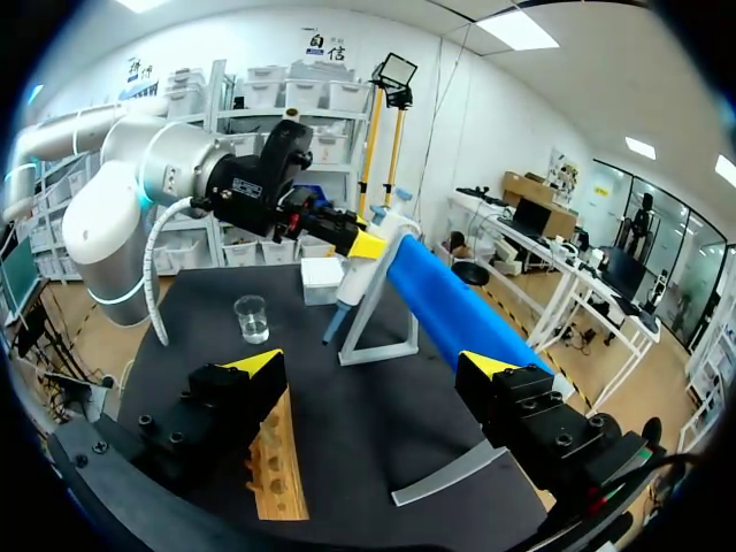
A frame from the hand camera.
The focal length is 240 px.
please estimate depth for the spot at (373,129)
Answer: 1.515 m
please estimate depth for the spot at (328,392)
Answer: 0.383 m
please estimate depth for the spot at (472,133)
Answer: 2.388 m
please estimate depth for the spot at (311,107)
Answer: 1.439 m
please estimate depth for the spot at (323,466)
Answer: 0.261 m
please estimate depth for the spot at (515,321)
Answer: 1.879 m
